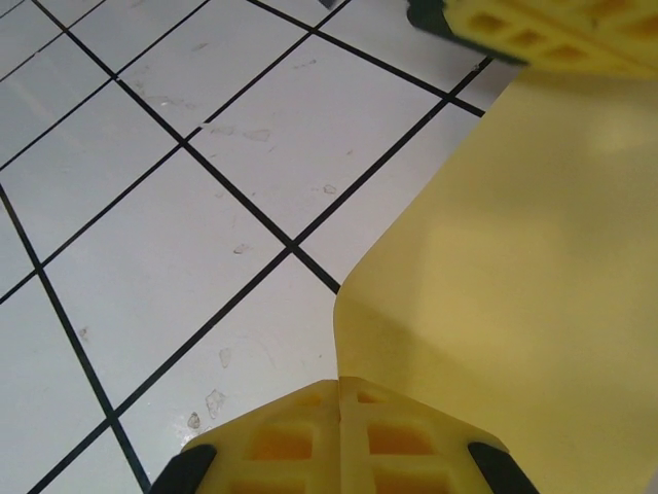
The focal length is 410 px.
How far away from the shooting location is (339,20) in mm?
235

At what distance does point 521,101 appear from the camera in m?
0.169

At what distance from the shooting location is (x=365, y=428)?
0.227 ft

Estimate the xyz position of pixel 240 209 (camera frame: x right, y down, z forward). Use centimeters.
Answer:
(-4.2, -2.0, 19.2)

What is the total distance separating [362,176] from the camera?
0.595 feet

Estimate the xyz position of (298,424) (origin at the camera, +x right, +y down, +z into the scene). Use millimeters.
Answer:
(-5, 30, 71)

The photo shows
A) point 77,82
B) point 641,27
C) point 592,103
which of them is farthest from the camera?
point 77,82

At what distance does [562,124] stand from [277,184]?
0.122 metres

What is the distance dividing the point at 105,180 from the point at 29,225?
0.167ft

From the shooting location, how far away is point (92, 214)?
0.219 meters

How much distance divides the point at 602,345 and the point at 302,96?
174 millimetres

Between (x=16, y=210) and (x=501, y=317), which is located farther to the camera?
(x=16, y=210)

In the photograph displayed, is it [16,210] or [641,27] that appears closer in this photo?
[641,27]

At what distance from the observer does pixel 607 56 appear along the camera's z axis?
91 millimetres

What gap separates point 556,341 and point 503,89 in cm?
11.6

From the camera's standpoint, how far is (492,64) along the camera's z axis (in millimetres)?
189

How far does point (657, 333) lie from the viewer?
11.7cm

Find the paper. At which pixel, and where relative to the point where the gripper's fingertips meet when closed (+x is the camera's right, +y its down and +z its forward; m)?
[525,257], offset (0.065, -0.032, 0.044)
